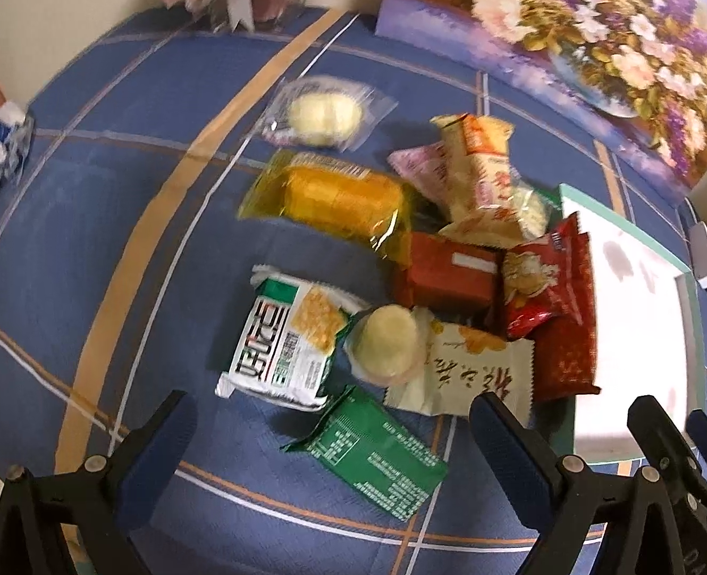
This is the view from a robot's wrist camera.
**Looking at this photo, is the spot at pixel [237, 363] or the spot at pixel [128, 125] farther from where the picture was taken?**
The spot at pixel [128, 125] is farther.

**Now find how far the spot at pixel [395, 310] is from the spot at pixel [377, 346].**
Best guess: 2.1 cm.

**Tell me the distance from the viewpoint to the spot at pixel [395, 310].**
It's 16.8 cm away.

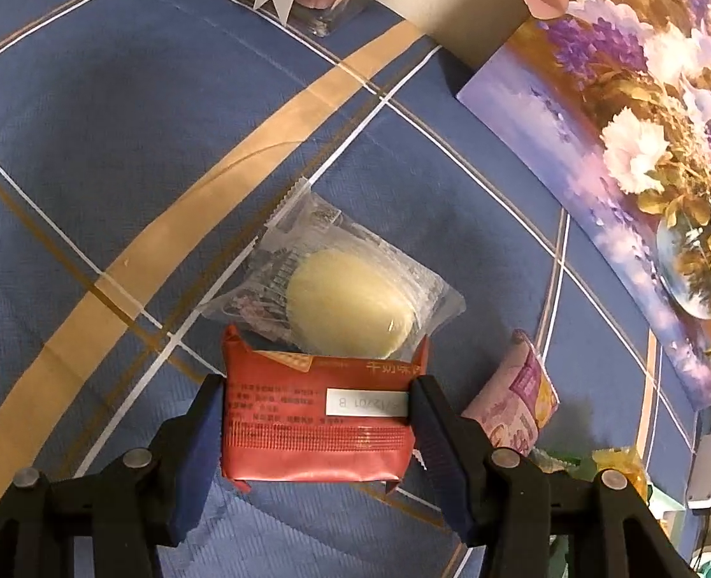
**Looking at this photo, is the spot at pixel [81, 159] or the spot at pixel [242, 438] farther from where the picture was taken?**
The spot at pixel [81, 159] is farther.

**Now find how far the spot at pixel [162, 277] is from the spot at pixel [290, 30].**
Best guess: 22.2 cm.

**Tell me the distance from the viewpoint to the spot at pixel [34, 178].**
It's 14.2 cm away.

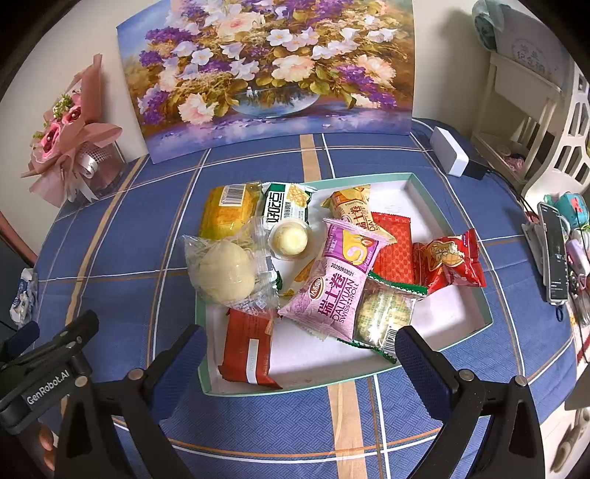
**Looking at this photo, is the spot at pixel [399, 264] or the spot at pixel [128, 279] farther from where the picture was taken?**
The spot at pixel [128, 279] is farther.

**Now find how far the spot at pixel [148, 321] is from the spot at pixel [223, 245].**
Best guess: 16.0 cm.

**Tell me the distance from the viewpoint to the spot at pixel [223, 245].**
It's 18.5 cm away.

